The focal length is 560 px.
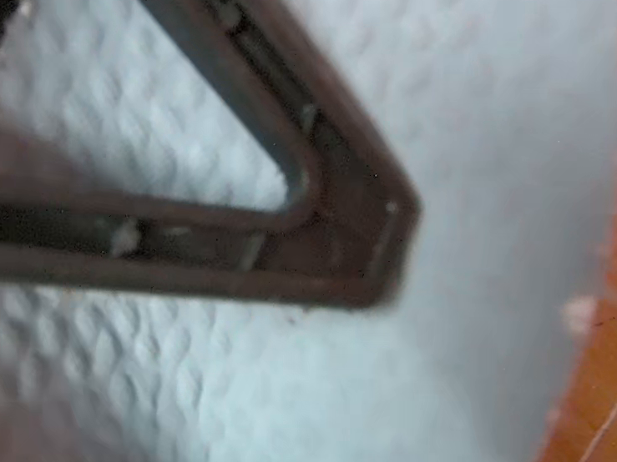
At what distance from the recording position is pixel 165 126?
67 millimetres

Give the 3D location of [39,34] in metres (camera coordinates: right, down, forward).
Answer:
(-0.032, -0.022, 0.060)

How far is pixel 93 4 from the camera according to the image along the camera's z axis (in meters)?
0.061

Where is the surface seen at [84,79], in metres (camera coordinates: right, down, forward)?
(-0.027, -0.017, 0.063)

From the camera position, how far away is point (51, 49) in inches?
2.39

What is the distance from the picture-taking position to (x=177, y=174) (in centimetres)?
6.8

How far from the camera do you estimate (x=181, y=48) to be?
6.4cm

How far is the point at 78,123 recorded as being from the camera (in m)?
0.063

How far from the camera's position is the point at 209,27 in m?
0.062

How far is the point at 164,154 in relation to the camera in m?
0.067

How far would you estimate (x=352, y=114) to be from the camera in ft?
0.219

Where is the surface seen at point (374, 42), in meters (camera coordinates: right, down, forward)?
(0.007, -0.021, 0.067)
